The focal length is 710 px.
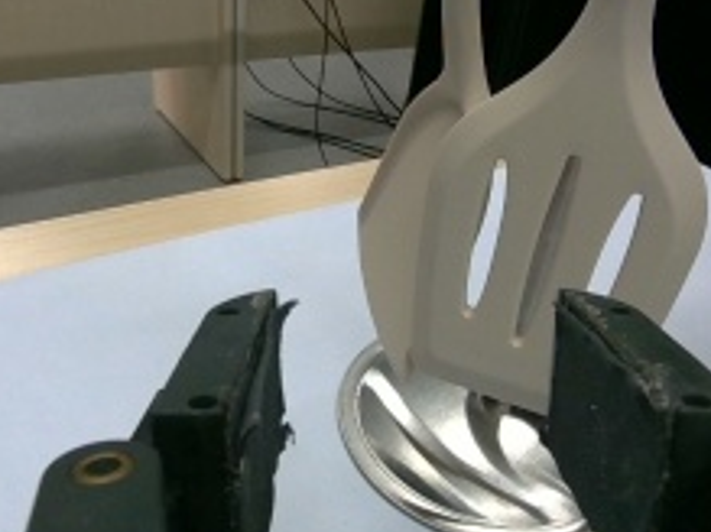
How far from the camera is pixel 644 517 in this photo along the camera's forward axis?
0.075m

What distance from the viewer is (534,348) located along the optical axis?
0.671ft

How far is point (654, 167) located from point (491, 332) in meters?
0.063

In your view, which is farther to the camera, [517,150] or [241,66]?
[241,66]

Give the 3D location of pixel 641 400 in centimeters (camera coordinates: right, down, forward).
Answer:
(3.1, 1.5, 7.7)

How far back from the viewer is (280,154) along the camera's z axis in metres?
1.891

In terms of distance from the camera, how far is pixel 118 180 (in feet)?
5.642

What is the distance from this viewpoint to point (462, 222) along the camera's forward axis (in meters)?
0.204

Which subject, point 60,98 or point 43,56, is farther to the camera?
point 60,98

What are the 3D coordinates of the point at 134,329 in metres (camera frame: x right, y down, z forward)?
(-0.112, 0.032, 0.357)

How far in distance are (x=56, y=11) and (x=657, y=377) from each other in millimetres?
1510

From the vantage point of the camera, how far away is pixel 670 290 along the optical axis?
0.625 ft

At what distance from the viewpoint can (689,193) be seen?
0.187m

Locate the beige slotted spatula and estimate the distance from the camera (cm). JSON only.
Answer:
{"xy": [556, 212], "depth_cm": 19.8}

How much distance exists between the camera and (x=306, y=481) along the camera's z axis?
0.290 metres

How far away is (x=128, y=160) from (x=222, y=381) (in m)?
1.832

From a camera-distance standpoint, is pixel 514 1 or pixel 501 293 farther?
pixel 514 1
